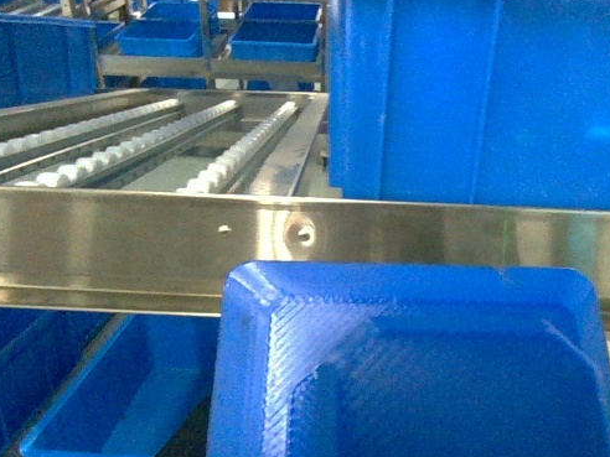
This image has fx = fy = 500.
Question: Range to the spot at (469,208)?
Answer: I'd estimate 33 cm.

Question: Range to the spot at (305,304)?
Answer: I'd estimate 7 cm.

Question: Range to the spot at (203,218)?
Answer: I'd estimate 36 cm.

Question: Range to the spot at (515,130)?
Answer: I'd estimate 33 cm.

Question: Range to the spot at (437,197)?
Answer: I'd estimate 35 cm.

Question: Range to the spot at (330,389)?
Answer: I'd estimate 7 cm.

